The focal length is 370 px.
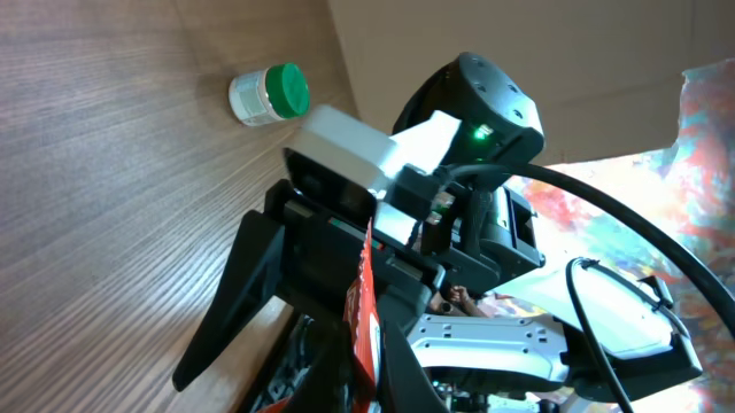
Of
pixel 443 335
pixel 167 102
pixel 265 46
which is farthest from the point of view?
pixel 265 46

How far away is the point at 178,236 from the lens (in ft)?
1.242

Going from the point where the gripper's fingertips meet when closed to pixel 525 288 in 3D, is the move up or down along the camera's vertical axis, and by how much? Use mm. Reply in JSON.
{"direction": "down", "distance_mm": 30}

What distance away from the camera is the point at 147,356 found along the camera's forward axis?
1.096 feet

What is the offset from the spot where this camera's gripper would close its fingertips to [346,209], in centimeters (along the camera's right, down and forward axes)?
(-1.0, -3.3, 8.0)

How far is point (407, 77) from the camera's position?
0.828 m

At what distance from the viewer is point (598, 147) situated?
795 millimetres

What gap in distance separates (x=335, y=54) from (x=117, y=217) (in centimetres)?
60.7

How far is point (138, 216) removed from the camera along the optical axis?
1.113 feet

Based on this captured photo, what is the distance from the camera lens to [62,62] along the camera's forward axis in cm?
29.3

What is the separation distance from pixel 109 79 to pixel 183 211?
0.137m

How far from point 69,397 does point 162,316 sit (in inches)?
3.56

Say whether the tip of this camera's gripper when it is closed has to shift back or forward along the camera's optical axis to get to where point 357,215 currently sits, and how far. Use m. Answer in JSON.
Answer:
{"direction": "forward", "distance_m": 0.079}

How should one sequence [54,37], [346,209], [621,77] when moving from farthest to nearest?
[621,77]
[54,37]
[346,209]

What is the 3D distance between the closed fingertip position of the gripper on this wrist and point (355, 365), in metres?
0.021

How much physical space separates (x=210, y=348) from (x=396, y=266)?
0.089 metres

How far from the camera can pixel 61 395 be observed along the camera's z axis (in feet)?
0.882

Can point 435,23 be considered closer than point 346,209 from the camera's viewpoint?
No

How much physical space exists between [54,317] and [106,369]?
62mm

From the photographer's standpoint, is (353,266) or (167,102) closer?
(353,266)

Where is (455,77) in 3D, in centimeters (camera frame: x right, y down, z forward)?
(4.6, -6.9, 19.8)

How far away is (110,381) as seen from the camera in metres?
0.301

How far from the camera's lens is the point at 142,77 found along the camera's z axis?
1.175 feet

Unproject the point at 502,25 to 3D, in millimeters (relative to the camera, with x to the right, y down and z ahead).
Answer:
(267, -362, 737)

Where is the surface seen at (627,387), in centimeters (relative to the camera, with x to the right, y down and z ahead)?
(24.7, 17.2, 35.1)

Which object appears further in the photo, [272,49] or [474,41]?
[474,41]

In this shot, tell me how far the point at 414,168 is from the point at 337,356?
0.080 meters
